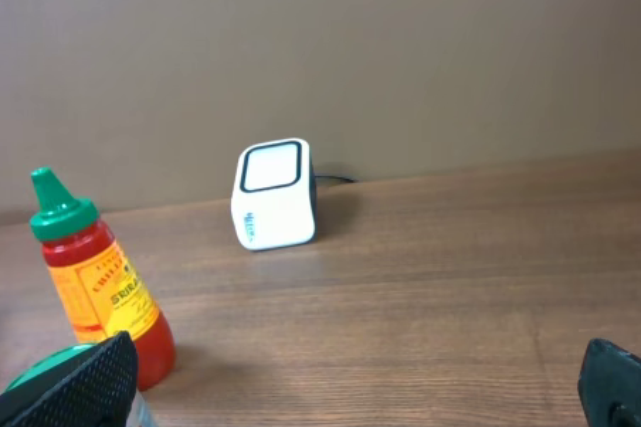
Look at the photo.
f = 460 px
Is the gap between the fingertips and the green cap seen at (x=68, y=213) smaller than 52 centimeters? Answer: yep
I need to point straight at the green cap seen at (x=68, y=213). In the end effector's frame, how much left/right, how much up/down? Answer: left by 19.4 centimeters, then down by 6.8 centimeters
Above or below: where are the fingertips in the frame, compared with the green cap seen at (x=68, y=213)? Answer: below
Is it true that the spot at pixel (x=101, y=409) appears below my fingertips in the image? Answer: yep
